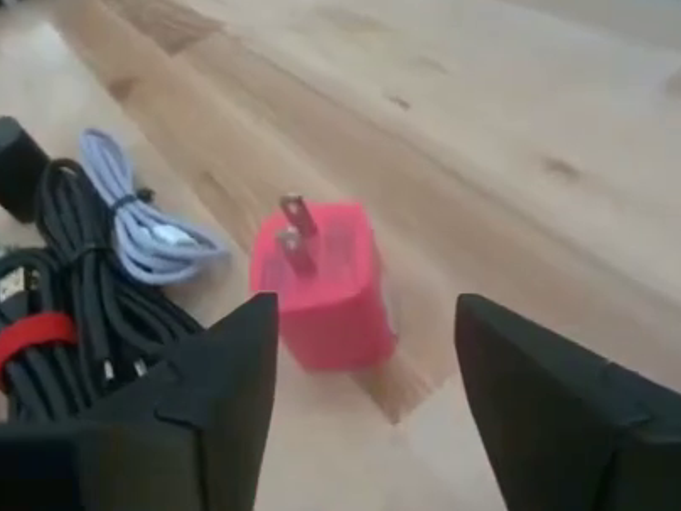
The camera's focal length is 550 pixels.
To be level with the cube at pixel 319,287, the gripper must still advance 33 millimeters.
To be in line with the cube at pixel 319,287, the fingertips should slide 10 millimeters left.
